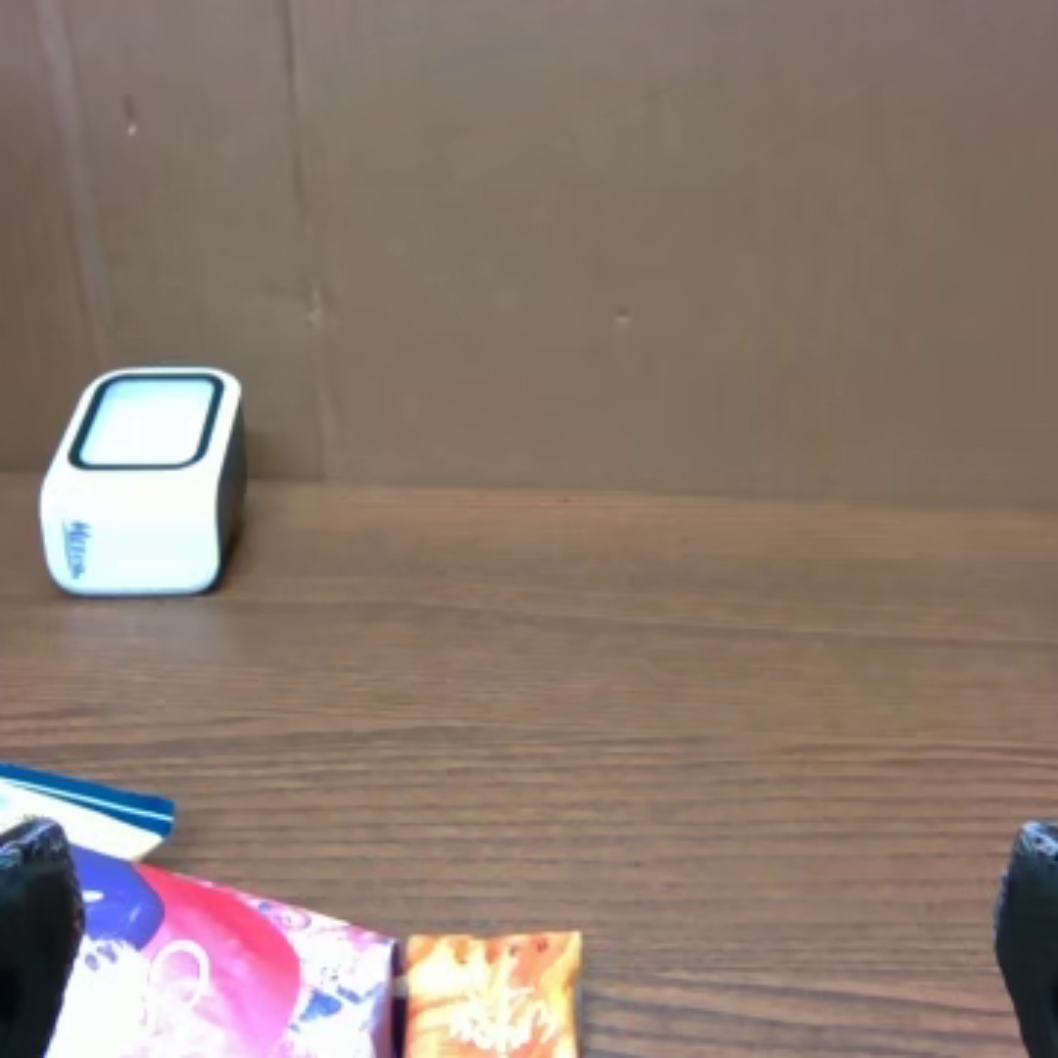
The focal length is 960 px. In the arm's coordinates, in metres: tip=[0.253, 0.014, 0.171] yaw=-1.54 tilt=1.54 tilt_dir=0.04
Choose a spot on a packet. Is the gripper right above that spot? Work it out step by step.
Packet: pixel (492, 985)
Where the gripper would land: below the image
Gap right in the image ≈ -0.010 m
Gap up in the image ≈ 0.107 m
Image right, in the arm's axes = (cos(yaw), sin(yaw)) = (cos(-1.54), sin(-1.54)) = (0.031, -1.000)
Image up, in the arm's axes = (-sin(yaw), cos(yaw)) = (1.000, 0.031)
Move = gap right * image right + gap up * image up = -0.010 * (0.031, -1.000) + 0.107 * (1.000, 0.031) = (0.107, 0.013) m
Goal = tip + move = (0.253, 0.014) + (0.107, 0.013) = (0.360, 0.027) m
Length of the move = sqrt(0.107^2 + 0.013^2) = 0.108 m
Lined up (within 0.02 m)? 0.108 >= 0.02, so no
